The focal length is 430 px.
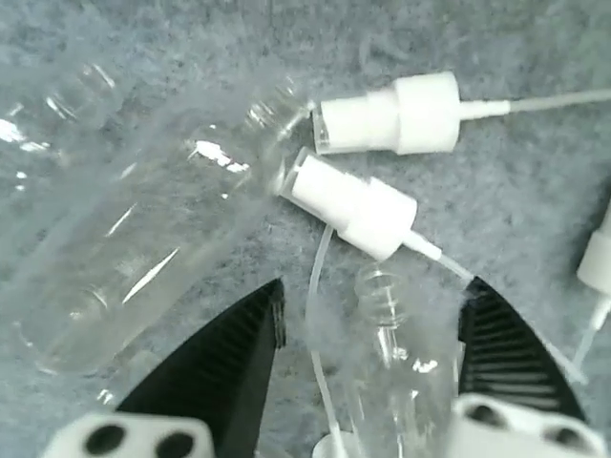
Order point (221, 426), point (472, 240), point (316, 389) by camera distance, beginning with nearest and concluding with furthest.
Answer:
1. point (221, 426)
2. point (472, 240)
3. point (316, 389)

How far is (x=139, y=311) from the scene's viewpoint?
0.173m

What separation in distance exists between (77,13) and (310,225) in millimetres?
102

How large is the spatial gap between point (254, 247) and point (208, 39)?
7.3cm

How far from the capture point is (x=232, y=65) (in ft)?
0.460

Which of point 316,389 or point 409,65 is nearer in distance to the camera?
point 409,65

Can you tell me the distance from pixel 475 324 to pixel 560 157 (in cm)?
8.3

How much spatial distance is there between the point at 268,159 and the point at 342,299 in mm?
63

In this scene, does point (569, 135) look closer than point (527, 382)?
No

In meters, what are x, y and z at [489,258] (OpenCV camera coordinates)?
(0.071, 0.011, 0.166)

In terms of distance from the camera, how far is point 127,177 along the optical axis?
153 mm

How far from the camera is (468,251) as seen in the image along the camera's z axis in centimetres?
16.5

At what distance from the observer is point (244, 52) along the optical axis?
13.9 centimetres

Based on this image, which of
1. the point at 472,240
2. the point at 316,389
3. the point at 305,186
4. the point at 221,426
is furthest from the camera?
the point at 316,389

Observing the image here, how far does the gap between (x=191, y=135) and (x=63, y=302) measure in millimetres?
86

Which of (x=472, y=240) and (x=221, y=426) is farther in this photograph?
(x=472, y=240)

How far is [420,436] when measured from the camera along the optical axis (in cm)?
19.5

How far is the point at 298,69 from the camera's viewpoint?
0.141 meters

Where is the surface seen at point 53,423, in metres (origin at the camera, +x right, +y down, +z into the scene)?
(-0.113, 0.087, 0.193)

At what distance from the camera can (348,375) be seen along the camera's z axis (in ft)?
0.607

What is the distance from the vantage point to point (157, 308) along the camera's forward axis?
0.566ft

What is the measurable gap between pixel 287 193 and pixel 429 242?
56 millimetres

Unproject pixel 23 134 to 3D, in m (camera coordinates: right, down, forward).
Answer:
(-0.096, -0.033, 0.147)
